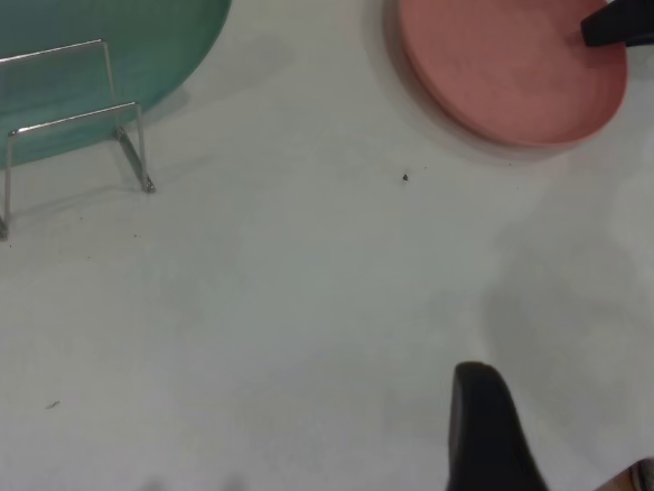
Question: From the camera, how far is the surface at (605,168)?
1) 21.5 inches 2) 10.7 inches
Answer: 1

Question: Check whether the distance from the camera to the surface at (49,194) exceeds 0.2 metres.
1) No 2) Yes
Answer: 2

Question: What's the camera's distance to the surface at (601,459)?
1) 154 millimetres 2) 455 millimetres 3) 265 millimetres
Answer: 2

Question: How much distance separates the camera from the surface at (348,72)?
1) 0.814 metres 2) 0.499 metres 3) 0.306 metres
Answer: 2

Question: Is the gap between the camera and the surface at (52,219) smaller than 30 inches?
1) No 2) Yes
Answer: 2

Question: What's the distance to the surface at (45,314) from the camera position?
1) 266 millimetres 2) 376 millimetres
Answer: 2

